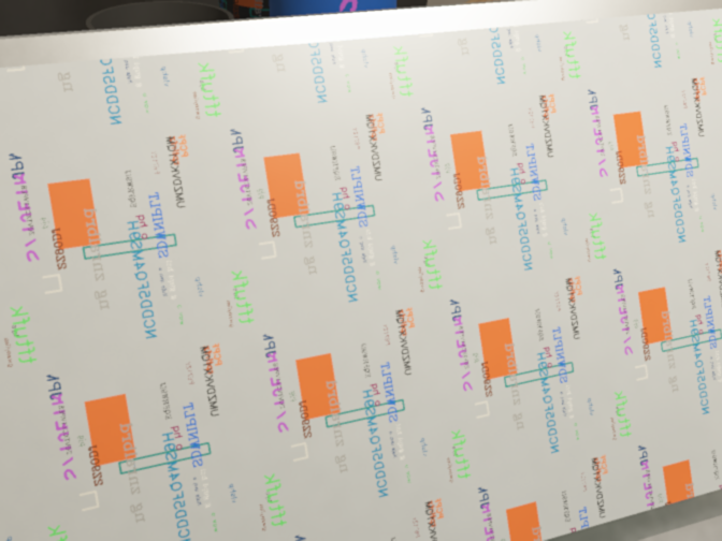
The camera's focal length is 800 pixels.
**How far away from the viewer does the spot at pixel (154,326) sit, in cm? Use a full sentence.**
From the viewpoint of this photo, the spot at pixel (154,326) is 23.1 cm away.

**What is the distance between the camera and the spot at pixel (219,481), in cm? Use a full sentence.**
Measured from the camera, the spot at pixel (219,481) is 23.7 cm away.

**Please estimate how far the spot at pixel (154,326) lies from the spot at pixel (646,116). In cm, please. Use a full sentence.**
The Euclidean distance from the spot at pixel (154,326) to the spot at pixel (646,116) measures 18.5 cm.

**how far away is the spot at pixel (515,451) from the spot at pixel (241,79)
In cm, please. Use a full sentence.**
Going straight from the spot at pixel (241,79) to the spot at pixel (515,451) covers 15.0 cm.

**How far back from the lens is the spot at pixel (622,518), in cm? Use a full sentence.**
Relative to the camera, the spot at pixel (622,518) sits at a depth of 28.3 cm.

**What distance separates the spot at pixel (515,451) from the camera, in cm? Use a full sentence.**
The spot at pixel (515,451) appears at a camera distance of 26.9 cm.

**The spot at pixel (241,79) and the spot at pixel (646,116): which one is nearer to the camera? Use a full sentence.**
In the depth comparison of the spot at pixel (241,79) and the spot at pixel (646,116), the closer one is the spot at pixel (241,79).

